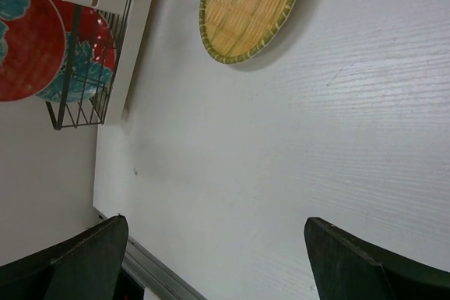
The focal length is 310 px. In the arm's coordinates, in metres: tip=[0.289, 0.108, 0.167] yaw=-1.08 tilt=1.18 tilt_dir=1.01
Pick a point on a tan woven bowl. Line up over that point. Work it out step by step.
Tan woven bowl: pixel (238, 22)
Going straight down, the gripper lands at: (370, 214)
Error right in the picture: about -0.141 m
Error up in the picture: about 0.228 m
Picture right, in the arm's axes = (cos(yaw), sin(yaw)) = (cos(-1.08), sin(-1.08)) = (0.471, -0.882)
Picture up, in the arm's axes = (-sin(yaw), cos(yaw)) = (0.882, 0.471)
Move = error right * picture right + error up * picture up = -0.141 * (0.471, -0.882) + 0.228 * (0.882, 0.471) = (0.135, 0.232) m
New position = tip + move = (0.289, 0.108) + (0.135, 0.232) = (0.424, 0.340) m
Distance to move = sqrt(0.135^2 + 0.232^2) = 0.268 m
Lined up to begin with (within 0.02 m)? 0.268 >= 0.02, so no
